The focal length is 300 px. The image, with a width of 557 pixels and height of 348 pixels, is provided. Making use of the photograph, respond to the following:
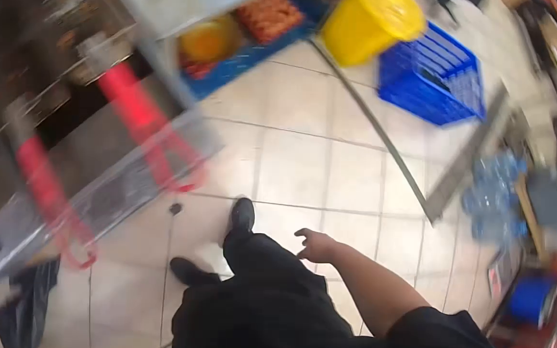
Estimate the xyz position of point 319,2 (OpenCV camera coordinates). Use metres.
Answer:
(0.268, -0.969, 1.482)

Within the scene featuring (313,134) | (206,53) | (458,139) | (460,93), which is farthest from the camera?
(458,139)

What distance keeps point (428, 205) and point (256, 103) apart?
1.361 metres

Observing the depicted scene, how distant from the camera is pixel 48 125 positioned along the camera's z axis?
0.540 metres

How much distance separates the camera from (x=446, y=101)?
1.738 m

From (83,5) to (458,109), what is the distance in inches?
86.60

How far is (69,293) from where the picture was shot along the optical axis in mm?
1206

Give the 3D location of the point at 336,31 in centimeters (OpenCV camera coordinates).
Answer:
(34.5, -78.0, 149.1)

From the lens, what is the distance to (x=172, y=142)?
0.595m

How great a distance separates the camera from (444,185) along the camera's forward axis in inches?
76.17

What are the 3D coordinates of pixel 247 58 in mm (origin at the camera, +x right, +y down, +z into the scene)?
(-153, -615, 1490)

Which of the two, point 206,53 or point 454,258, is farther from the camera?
point 454,258

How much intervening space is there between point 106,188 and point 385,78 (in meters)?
1.791

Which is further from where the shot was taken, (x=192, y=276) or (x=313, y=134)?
(x=313, y=134)

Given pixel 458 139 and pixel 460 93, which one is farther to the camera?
pixel 458 139

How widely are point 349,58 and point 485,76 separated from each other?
1762 mm

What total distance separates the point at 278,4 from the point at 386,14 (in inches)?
22.22

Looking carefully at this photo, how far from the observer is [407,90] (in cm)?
179.9

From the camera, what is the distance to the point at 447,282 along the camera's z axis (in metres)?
1.861

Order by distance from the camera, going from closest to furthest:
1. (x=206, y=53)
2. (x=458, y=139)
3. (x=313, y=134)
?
(x=206, y=53)
(x=313, y=134)
(x=458, y=139)

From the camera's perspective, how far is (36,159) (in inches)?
11.83

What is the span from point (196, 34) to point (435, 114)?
164.3 centimetres

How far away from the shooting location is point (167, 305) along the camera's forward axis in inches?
53.07
